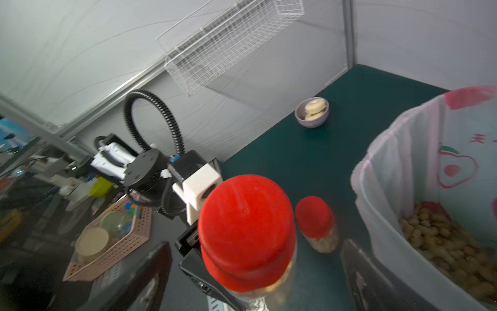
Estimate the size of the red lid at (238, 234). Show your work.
True size ≈ 5.8 cm
Opposite edges: (200, 241), (294, 225)
Size in pixels = √((294 − 200)² + (241 − 225)²) = 95 px
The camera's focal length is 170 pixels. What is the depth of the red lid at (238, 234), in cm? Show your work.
Depth = focal length × true size ÷ size in pixels = 170 × 5.8 ÷ 95 = 10.4 cm
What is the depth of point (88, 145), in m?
0.598
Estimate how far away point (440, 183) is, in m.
0.272
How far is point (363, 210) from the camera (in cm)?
21.5
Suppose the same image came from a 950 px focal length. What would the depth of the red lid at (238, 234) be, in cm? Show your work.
Depth = focal length × true size ÷ size in pixels = 950 × 5.8 ÷ 95 = 58.0 cm
